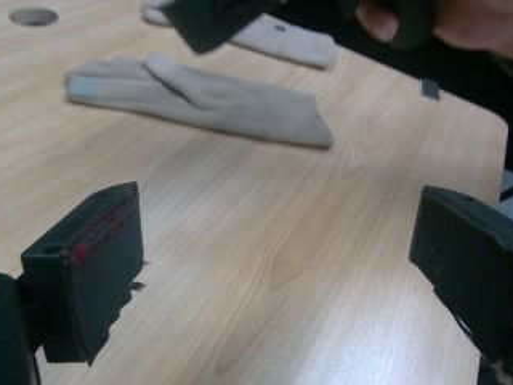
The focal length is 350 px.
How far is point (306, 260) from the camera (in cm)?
23.6
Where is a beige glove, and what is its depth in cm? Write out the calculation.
Pixel: (263, 111)
Edges: (73, 69), (322, 119)
Apparent span = sqrt((322 - 73)**2 + (119 - 69)**2) = 254 px
Physical span ~ 23.8 cm
Depth = focal length * physical span / apparent span = 350 * 23.8 / 254 = 32.8 cm
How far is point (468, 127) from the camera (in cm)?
38.6
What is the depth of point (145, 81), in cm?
31.6
